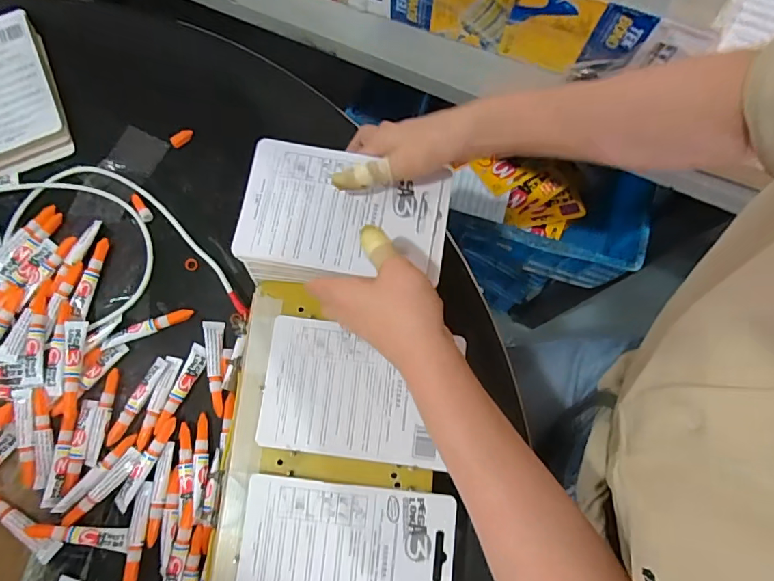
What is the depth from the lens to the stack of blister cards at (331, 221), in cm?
40.7
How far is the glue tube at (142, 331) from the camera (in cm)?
44.1
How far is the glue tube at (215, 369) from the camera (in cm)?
42.9
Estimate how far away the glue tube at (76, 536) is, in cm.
40.0
